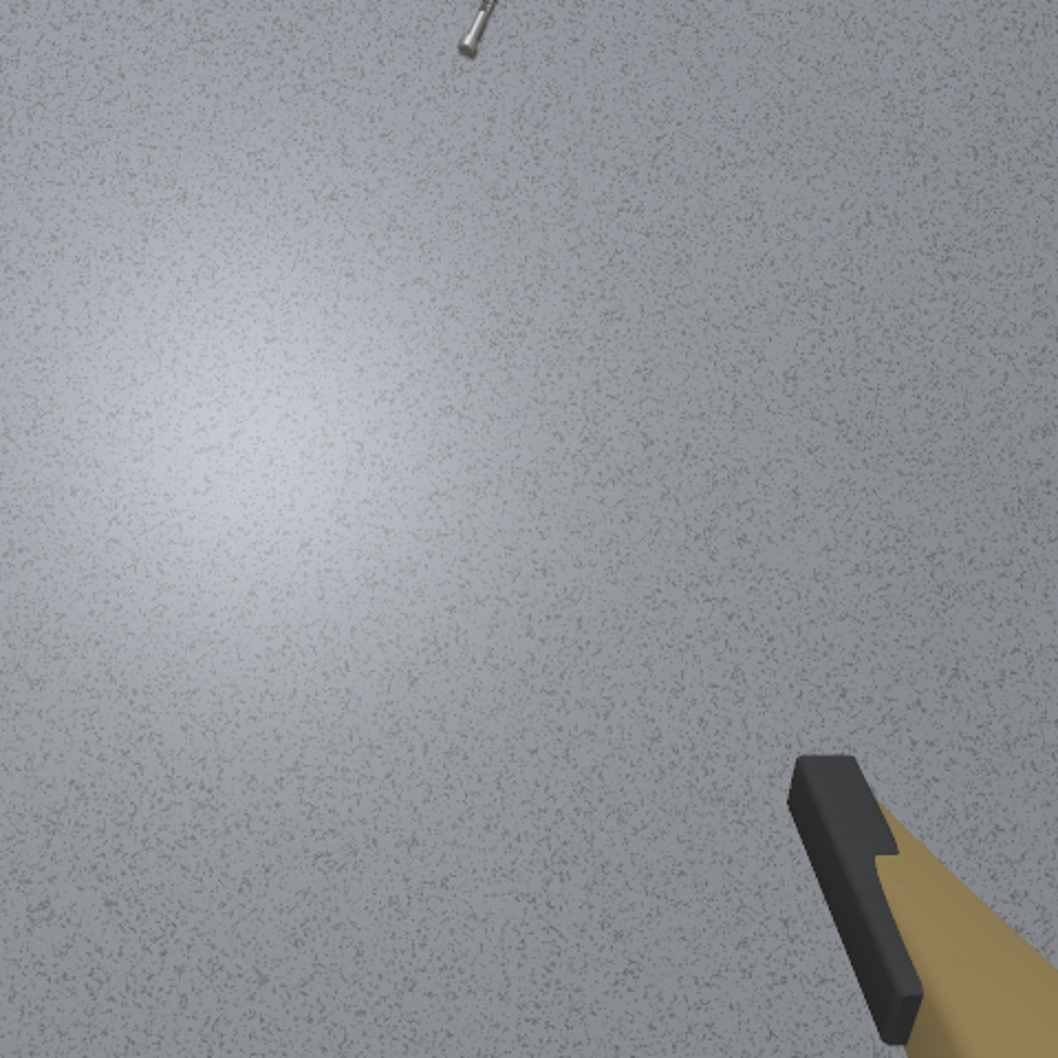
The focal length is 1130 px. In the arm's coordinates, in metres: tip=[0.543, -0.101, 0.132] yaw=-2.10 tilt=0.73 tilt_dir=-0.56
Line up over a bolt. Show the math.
Bolt: pixel (474, 29)
Where the gripper would land if lowered straight down: (365, 770)
Gap right in the image ≈ 0.036 m
Gap up in the image ≈ 0.252 m
Image right, in the arm's axes = (cos(yaw), sin(yaw)) = (cos(-2.10), sin(-2.10)) = (-0.505, -0.863)
Image up, in the arm's axes = (-sin(yaw), cos(yaw)) = (0.863, -0.505)
Move = gap right * image right + gap up * image up = 0.036 * (-0.505, -0.863) + 0.252 * (0.863, -0.505) = (0.199, -0.158) m
Goal = tip + move = (0.543, -0.101) + (0.199, -0.158) = (0.742, -0.259) m
Length of the move = sqrt(0.199^2 + (-0.158)^2) = 0.254 m
Lined up to begin with (within 0.02 m)? 0.254 >= 0.02, so no
